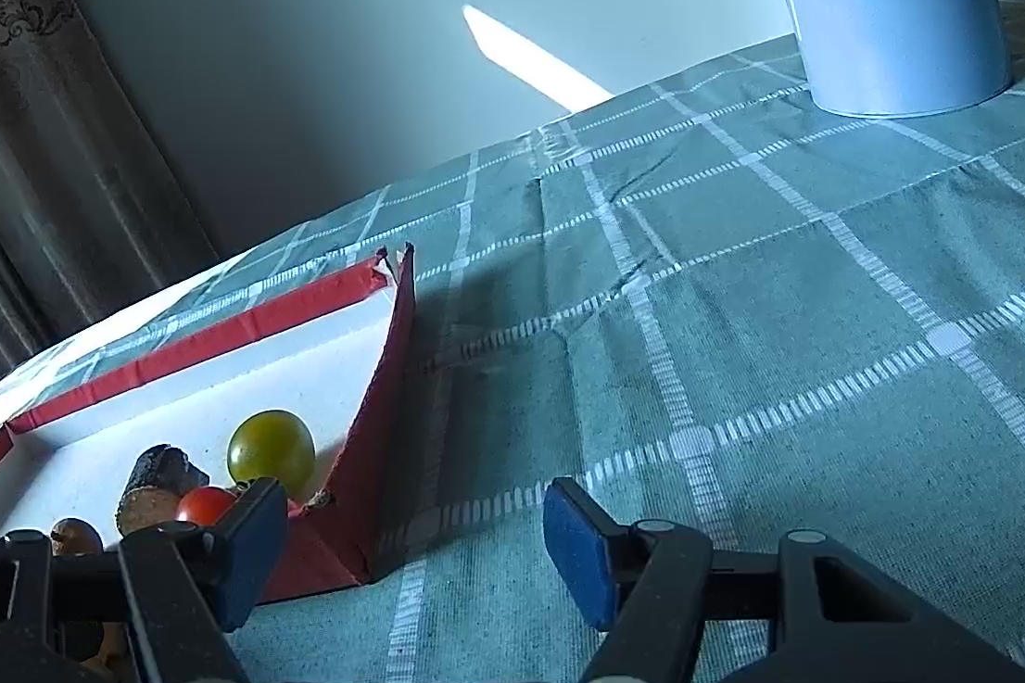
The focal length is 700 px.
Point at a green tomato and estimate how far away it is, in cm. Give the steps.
Location: (272, 443)
Endpoints: (232, 438), (314, 462)
Span in pixels = √((314 − 232)² + (462 − 438)²) = 85 px
True span ≈ 3.4 cm
Distance = focal length × true span ÷ span in pixels = 700 × 3.4 ÷ 85 = 28.0 cm
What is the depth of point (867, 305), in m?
0.20
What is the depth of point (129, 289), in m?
1.30
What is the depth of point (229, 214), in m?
1.41
